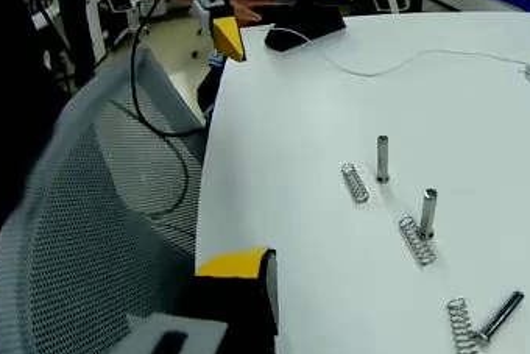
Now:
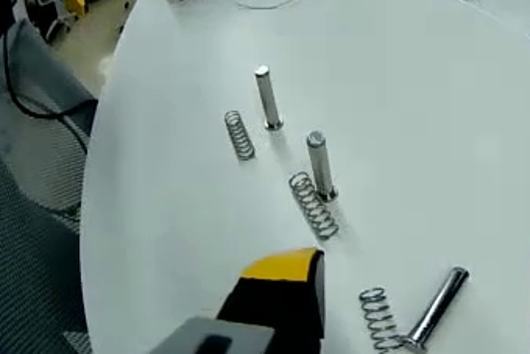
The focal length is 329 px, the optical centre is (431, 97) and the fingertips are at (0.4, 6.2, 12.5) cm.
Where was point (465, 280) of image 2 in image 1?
[521, 300]
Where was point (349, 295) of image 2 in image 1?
[441, 304]
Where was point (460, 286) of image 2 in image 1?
[517, 303]
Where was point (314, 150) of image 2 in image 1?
[427, 202]
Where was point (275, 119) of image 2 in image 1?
[384, 174]
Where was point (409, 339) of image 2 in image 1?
[480, 333]
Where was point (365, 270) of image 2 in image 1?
[453, 287]
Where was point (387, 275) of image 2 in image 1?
[468, 292]
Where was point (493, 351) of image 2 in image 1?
out of view
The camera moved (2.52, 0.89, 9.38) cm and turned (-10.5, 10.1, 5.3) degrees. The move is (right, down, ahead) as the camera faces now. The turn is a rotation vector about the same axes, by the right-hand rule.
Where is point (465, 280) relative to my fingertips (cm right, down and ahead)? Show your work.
Same point in image 1: (521, 300)
Lens distortion: too large to triangulate
Estimated depth ≈ 17.8 cm
Right of the camera ≈ 2.1 cm
Down from the camera ≈ 11.2 cm
Offset = (right, down, depth) - fingertips = (2.1, 11.2, 17.8) - (0.4, 6.2, 12.5) = (1.7, 5.0, 5.3) cm
If I closed now, would that point be between the fingertips? no
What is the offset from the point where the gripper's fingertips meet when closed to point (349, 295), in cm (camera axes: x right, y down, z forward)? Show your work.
Same point in image 1: (441, 304)
Lens distortion: too large to triangulate
Estimated depth ≈ 16.3 cm
Right of the camera ≈ -4.8 cm
Down from the camera ≈ 11.6 cm
Offset = (right, down, depth) - fingertips = (-4.8, 11.6, 16.3) - (0.4, 6.2, 12.5) = (-5.2, 5.4, 3.8) cm
If I closed now, would that point be between the fingertips? no
